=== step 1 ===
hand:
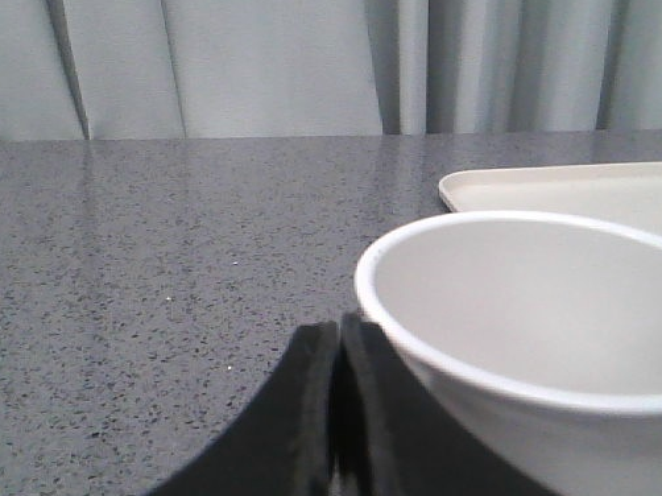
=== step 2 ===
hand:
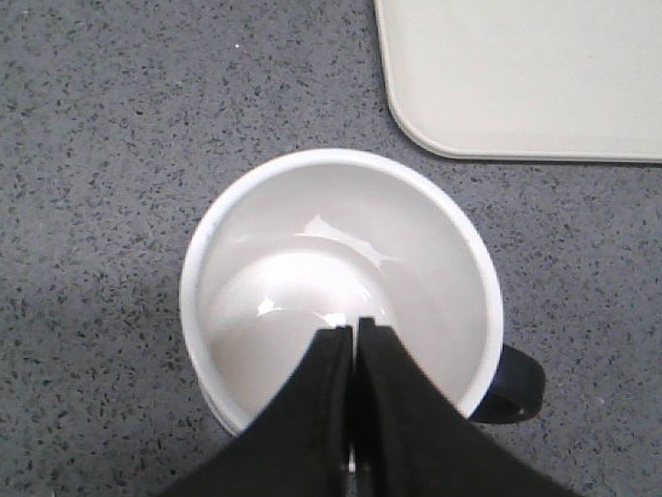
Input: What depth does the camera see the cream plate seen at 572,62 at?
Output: About 33.3 centimetres.
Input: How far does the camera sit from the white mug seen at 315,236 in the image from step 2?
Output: About 22.4 centimetres.
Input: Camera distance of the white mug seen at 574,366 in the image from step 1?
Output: About 17.4 centimetres.
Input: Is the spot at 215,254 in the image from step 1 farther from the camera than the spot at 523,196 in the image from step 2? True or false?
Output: True.
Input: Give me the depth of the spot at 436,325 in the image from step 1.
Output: About 17.8 centimetres.
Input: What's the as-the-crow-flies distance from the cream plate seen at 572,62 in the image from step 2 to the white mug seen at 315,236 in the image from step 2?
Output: About 20.8 centimetres.
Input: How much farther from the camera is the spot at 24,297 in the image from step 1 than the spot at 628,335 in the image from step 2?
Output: 4.6 centimetres.
